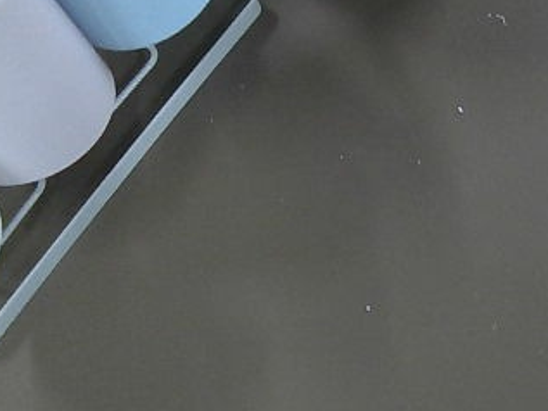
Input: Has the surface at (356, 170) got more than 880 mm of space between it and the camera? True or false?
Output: False.
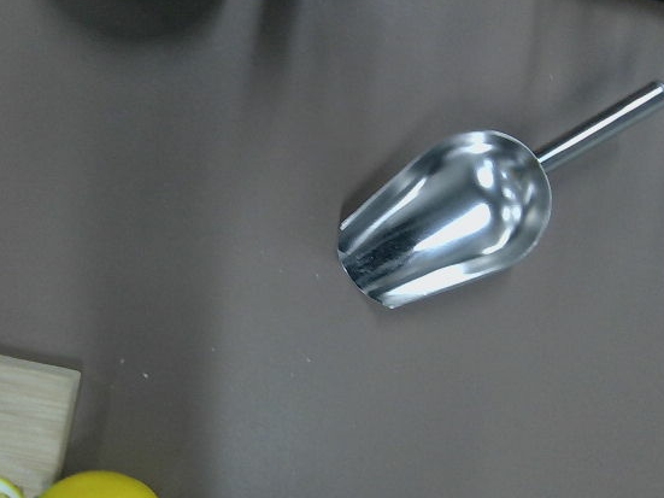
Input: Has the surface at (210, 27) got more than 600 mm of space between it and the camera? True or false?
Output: False.
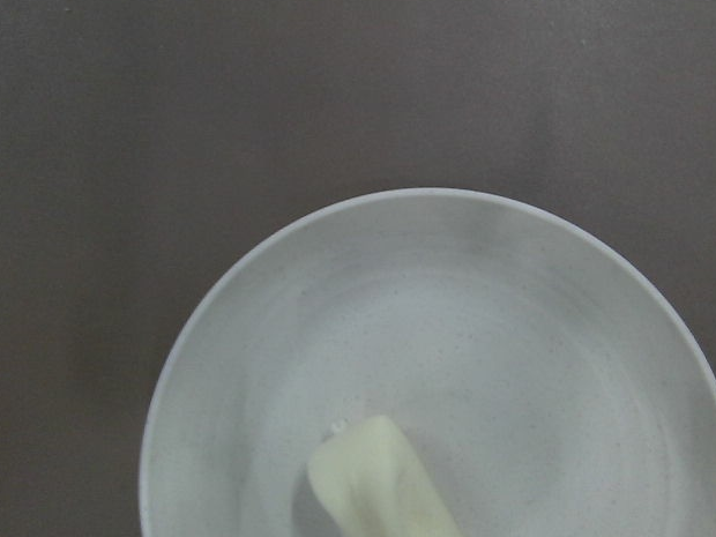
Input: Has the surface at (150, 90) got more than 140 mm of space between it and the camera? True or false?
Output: True.
